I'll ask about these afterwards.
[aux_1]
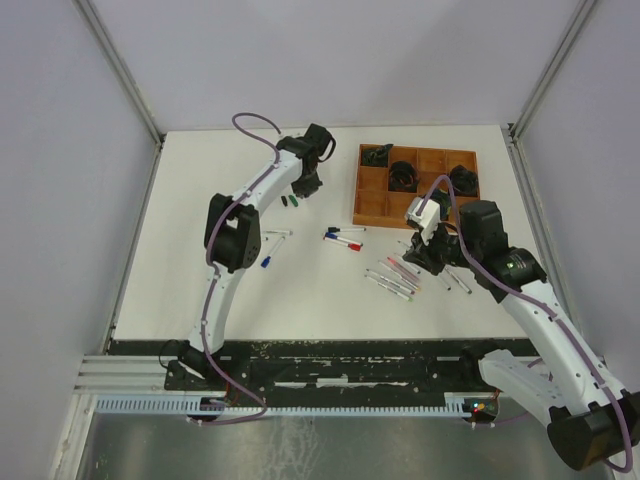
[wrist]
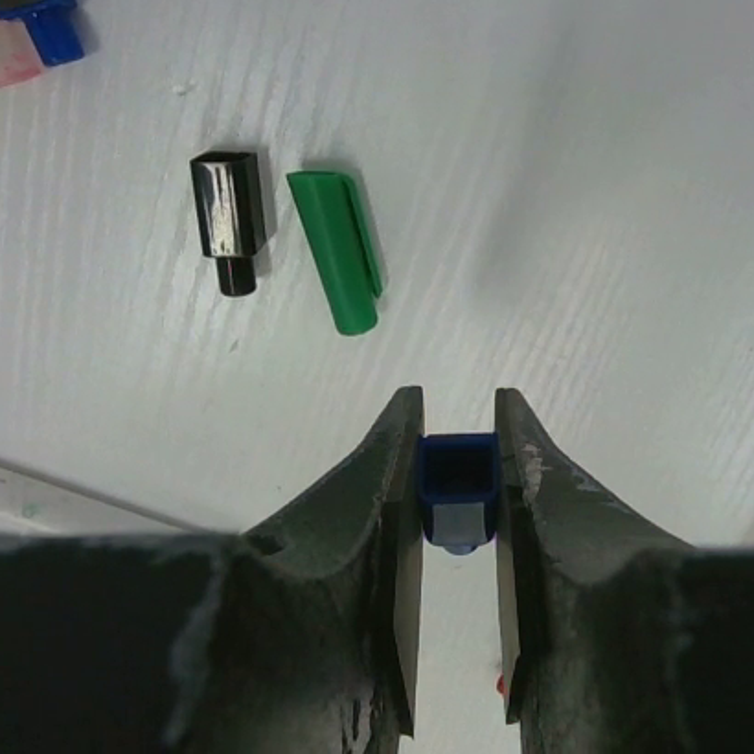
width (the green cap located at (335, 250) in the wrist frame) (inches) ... 0.6
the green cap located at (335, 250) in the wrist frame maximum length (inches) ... 1.6
